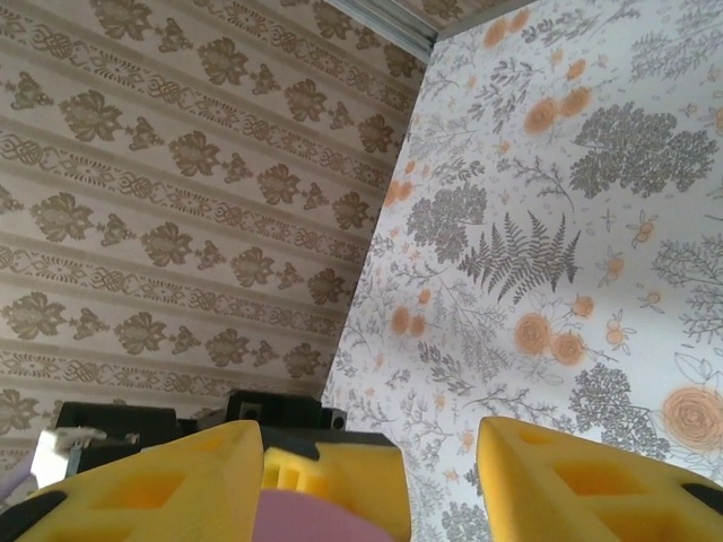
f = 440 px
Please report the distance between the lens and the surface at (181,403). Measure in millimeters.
713
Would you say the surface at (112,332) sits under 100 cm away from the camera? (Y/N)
Y
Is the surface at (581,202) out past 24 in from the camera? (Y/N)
N
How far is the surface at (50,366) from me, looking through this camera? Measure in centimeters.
62
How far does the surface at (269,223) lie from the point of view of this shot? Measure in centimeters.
72
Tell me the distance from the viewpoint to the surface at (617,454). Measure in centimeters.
7
